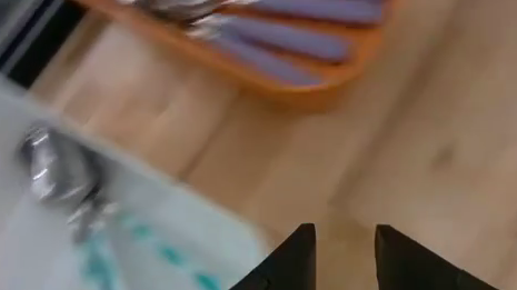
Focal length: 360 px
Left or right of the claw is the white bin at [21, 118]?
left

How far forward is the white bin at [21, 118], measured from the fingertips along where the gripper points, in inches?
4.2

